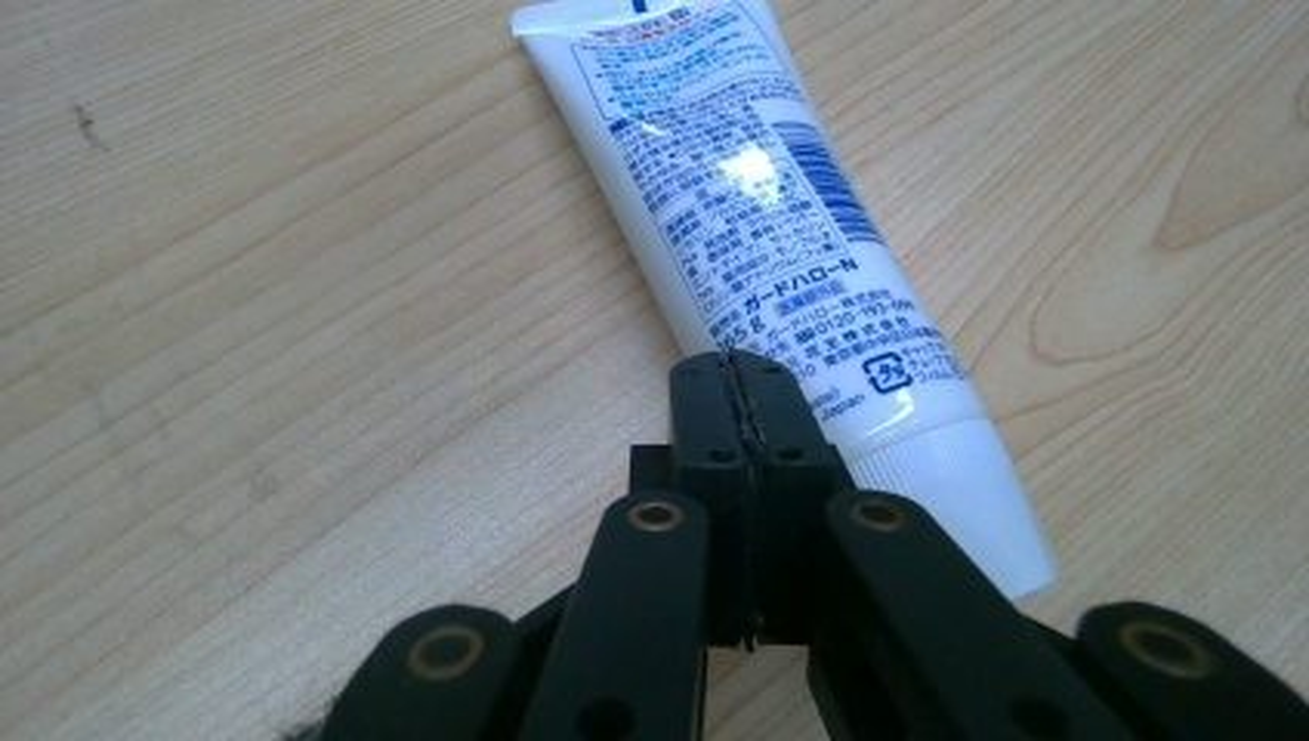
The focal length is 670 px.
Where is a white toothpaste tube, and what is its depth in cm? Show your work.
Position in the image: (776, 276)
Edges: (684, 350), (882, 244)
Span in the image = √((882 - 684)² + (350 - 244)²) = 225 px
Actual span ≈ 4.0 cm
Distance from the camera = focal length · actual span / span in the image = 670 · 4.0 / 225 = 11.9 cm
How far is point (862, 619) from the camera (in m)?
0.062
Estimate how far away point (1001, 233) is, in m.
0.150
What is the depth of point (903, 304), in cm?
11.3
